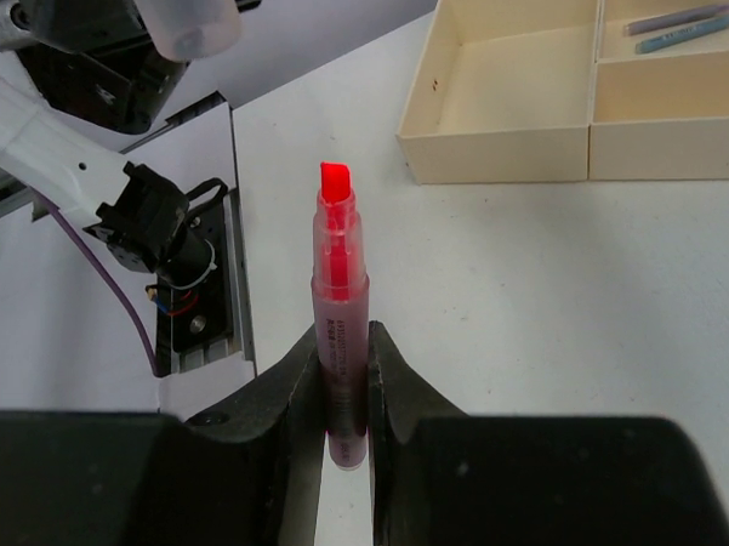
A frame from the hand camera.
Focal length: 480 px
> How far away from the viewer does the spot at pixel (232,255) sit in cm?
~54.6 cm
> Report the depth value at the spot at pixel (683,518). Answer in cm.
~3.0 cm
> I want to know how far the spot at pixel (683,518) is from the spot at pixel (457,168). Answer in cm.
~45.3 cm
